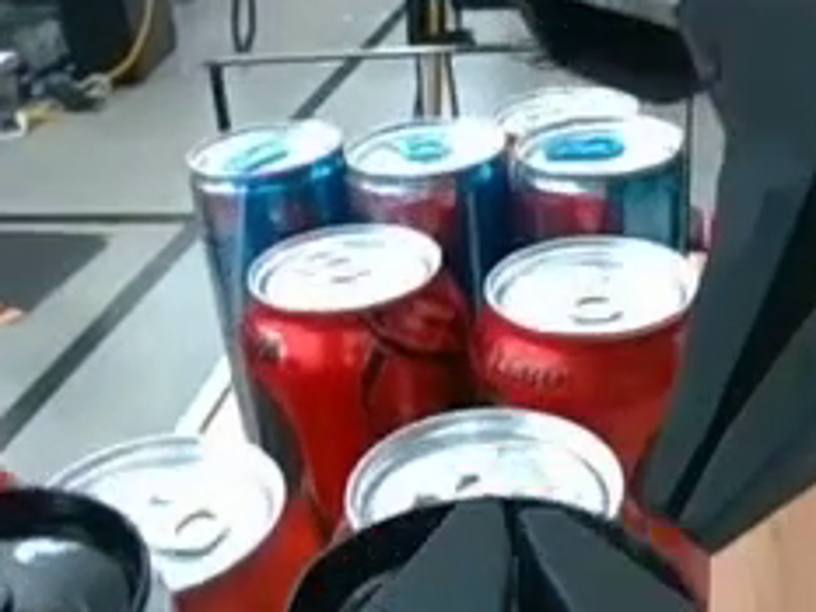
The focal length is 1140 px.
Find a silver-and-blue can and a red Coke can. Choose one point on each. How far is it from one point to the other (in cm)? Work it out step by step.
Silver-and-blue can: pixel (425, 166), depth ≈ 35.2 cm
Red Coke can: pixel (355, 316), depth ≈ 29.5 cm
Difference across the image ≈ 5.2 cm
Depth difference = 35.2 - 29.5 = 5.7 cm
Straight-line distance = √(difference across the image² + depth difference²) = √(5.2² + 5.7²) = 7.7 cm
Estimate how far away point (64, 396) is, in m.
2.341
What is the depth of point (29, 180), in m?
3.465
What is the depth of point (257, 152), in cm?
37.6
